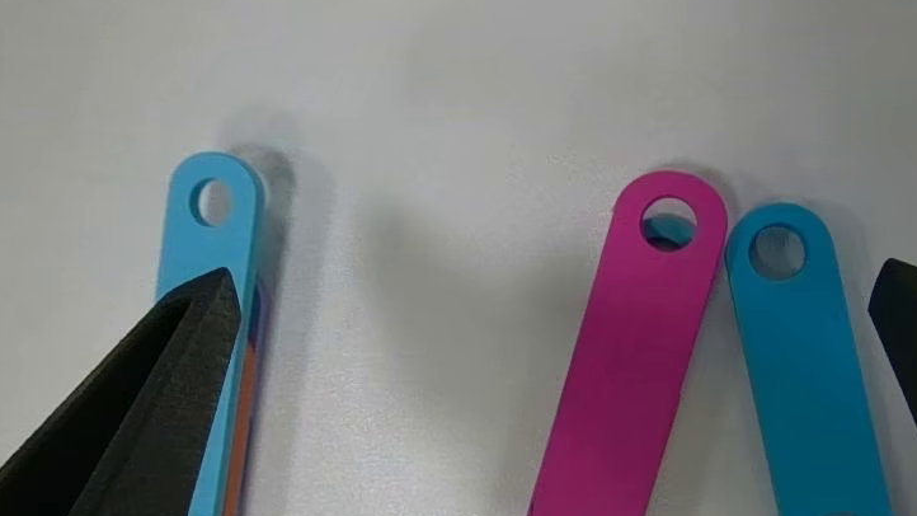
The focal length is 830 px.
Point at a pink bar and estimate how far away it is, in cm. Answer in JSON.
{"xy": [652, 284], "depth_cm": 14.1}
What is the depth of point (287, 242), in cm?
17.0
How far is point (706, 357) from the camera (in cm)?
15.0
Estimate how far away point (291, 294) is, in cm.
17.1
